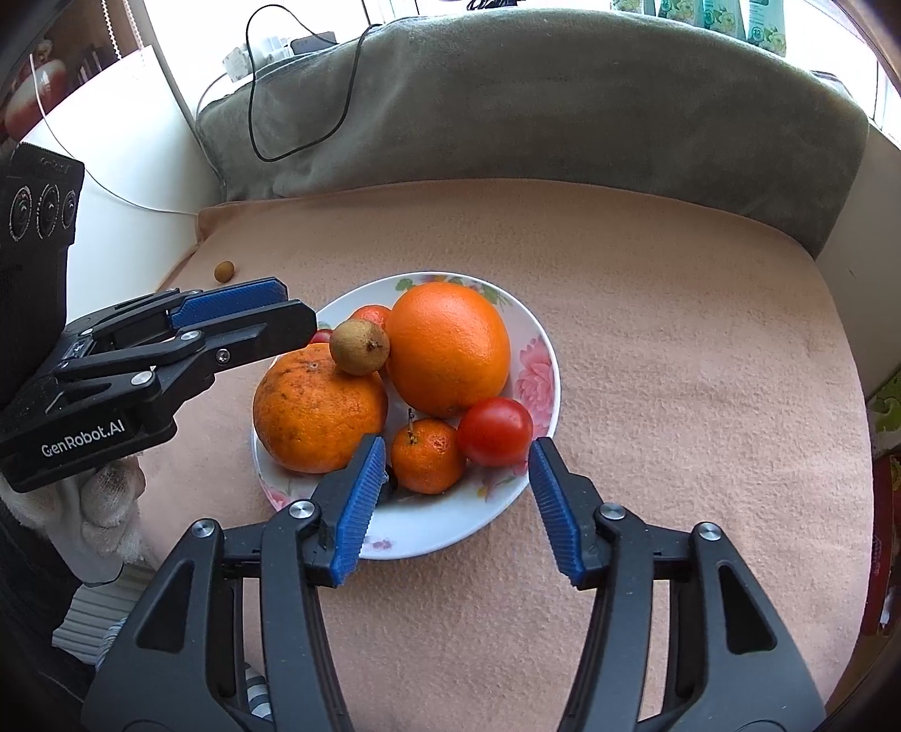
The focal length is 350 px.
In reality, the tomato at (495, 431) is 3cm wide.
